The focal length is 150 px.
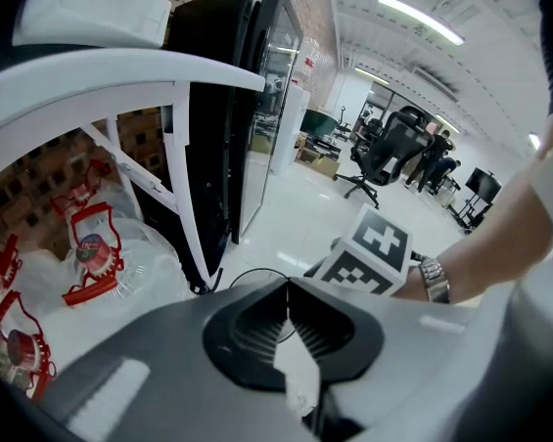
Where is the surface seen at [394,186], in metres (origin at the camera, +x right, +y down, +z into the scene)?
(2.461, -0.680, 2.487)

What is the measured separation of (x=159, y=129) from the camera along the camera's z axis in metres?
0.491

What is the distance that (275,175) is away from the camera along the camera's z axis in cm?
145.5

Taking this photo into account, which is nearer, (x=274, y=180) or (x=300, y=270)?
(x=300, y=270)

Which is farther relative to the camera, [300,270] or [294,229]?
[294,229]

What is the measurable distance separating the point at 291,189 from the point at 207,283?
1.059m

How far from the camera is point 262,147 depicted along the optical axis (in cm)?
58.3

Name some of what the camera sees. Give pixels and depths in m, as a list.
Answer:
- black office chair (389, 149): 1.020 m

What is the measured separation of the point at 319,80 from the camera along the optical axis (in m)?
2.144

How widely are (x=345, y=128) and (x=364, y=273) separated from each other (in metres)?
5.411

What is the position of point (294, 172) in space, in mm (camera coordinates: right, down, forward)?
(201, -556, 1619)

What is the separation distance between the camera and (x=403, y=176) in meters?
3.028

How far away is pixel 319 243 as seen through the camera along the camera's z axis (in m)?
0.985

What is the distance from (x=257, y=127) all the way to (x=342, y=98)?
518.4 centimetres

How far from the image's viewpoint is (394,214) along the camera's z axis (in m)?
1.605

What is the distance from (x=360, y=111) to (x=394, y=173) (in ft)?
13.525

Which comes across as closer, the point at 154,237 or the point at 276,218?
the point at 154,237

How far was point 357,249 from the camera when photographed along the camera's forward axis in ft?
0.351
